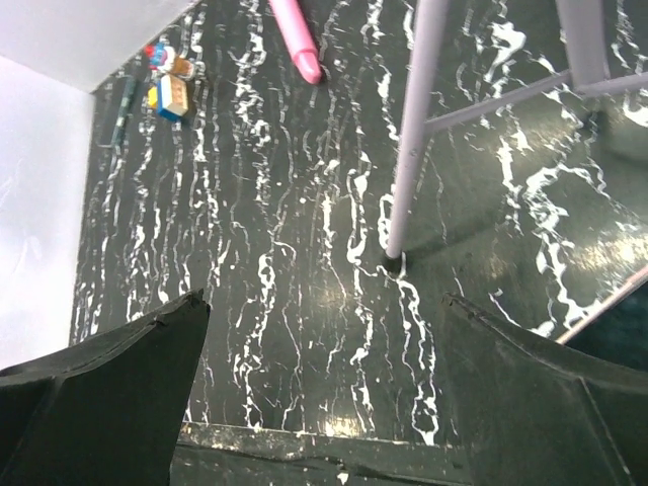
Of the point at <83, 90> and the point at <435, 32>, the camera is farther from the point at <83, 90>.
Relative to the camera, the point at <527, 294> sits at a depth of 31.2 centimeters.
From the lens, the point at <279, 17> is about 50.6 centimeters away.
The point at <587, 471> and the point at <366, 390> sit about 32.8 centimeters from each other.
Of the point at <86, 129> and the point at <587, 471>, the one sitting further away is the point at <86, 129>.
